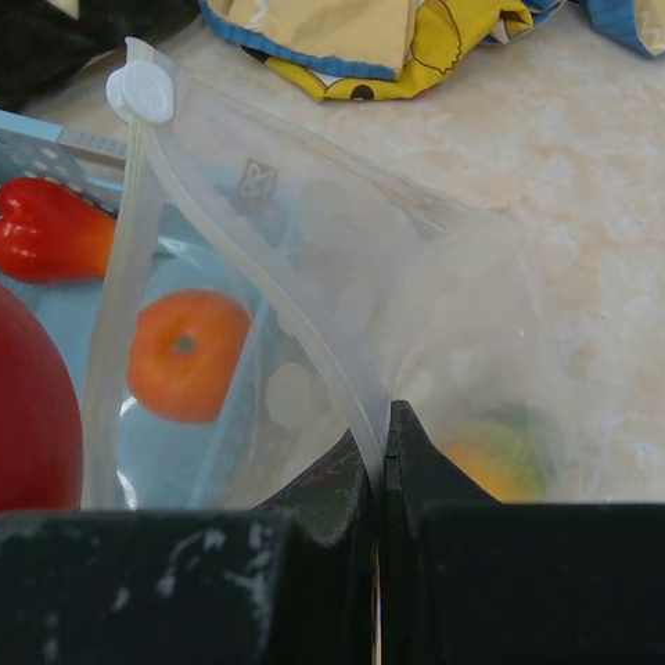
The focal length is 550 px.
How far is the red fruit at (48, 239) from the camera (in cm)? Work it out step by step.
Actual span ~ 6.0 cm
Endpoints: (38, 282), (62, 185)
Span in the image = sqrt((62 - 38)**2 + (282 - 185)**2) = 100 px
Distance = focal length * actual span / span in the image = 550 * 6.0 / 100 = 33.0 cm
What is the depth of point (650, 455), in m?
0.346
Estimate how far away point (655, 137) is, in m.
0.424
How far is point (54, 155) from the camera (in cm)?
31.0
